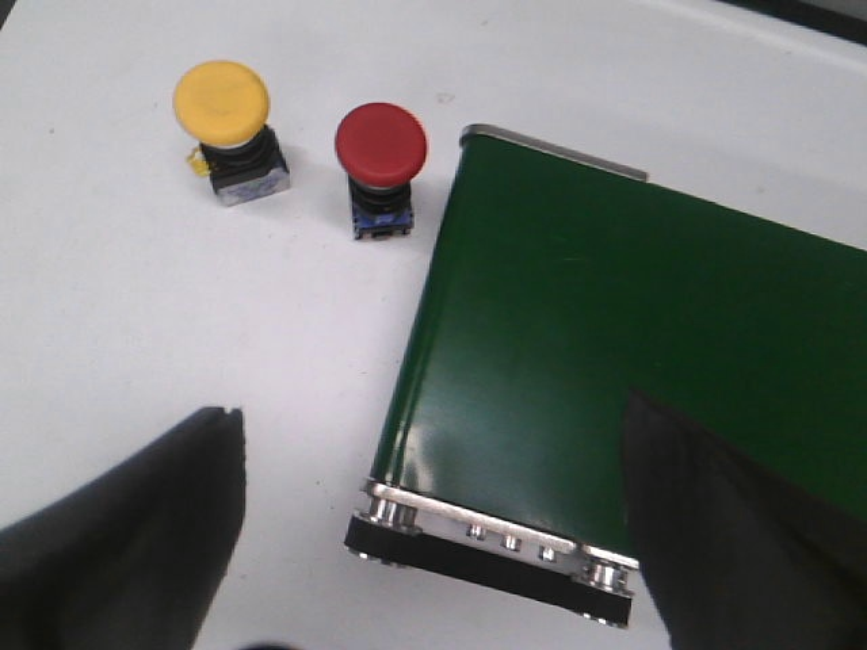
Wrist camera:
Report the depth value at the red-capped button at column 381, row 142.
Answer:
27.6 cm.
More than 6 cm wide: is that true of the red-capped button at column 381, row 142?
Answer:
No.
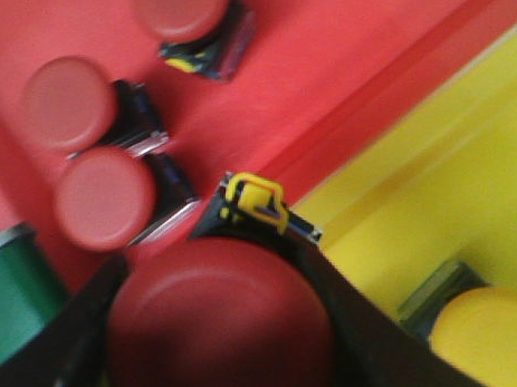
Report the depth value at the red-capped button at column 70, row 99.
Answer:
21.6 cm.
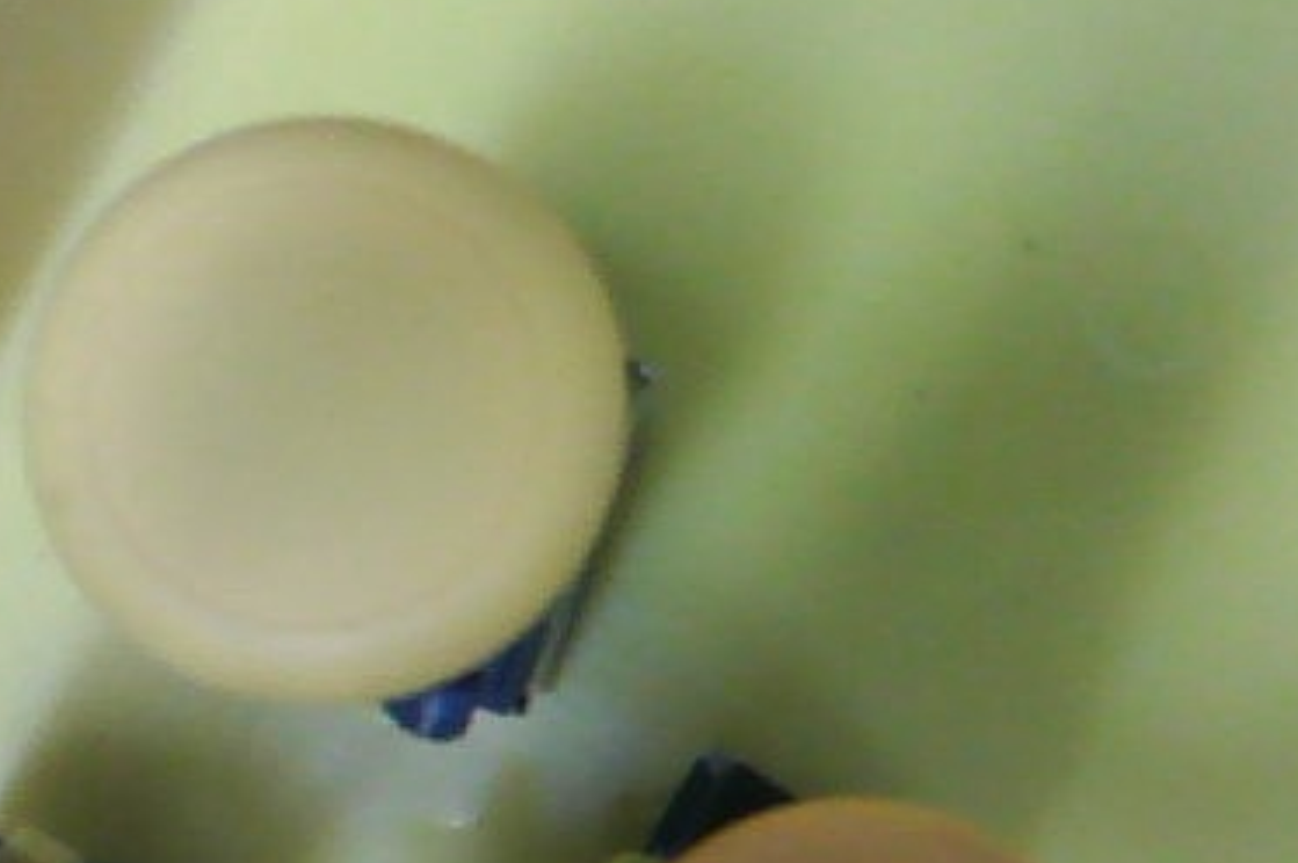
Report the depth value at the yellow button at column 328, row 377.
Answer:
11.1 cm.
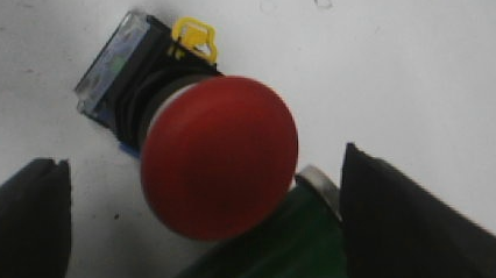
Report the depth value at the red button at column 221, row 147.
Answer:
12.7 cm.
